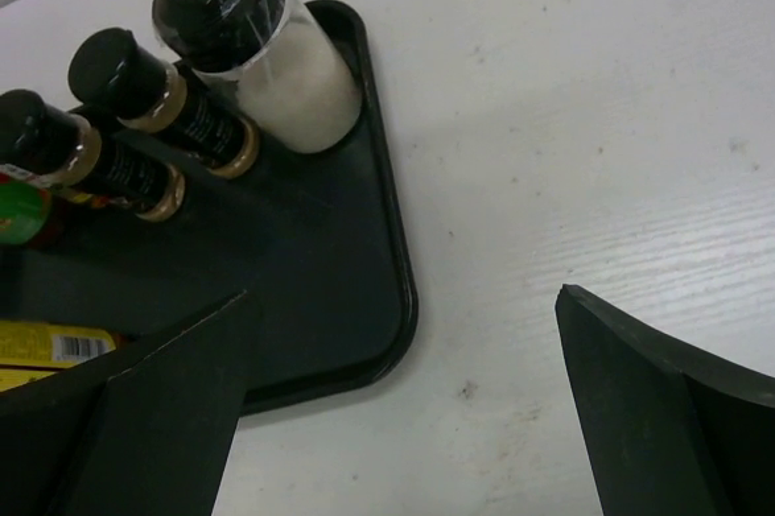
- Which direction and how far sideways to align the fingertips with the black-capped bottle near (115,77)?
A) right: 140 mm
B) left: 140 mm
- B) left: 140 mm
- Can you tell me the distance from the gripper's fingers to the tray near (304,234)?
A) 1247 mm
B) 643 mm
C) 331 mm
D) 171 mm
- D) 171 mm
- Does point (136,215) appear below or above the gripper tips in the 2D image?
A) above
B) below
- A) above
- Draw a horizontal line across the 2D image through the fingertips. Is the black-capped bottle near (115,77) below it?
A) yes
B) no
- B) no
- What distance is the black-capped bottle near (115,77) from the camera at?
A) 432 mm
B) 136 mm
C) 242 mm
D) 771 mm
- C) 242 mm
